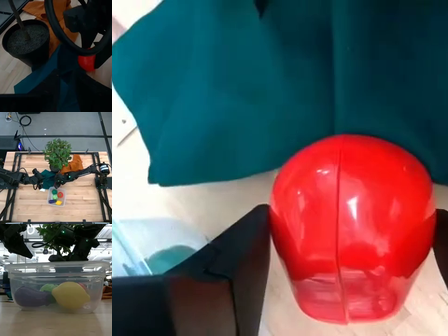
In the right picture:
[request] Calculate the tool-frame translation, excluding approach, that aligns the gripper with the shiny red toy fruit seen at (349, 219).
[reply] In the wrist camera view, aligning the jaws with the shiny red toy fruit seen at (349, 219) takes a move of 0.1 inches to the left and 0.5 inches up.
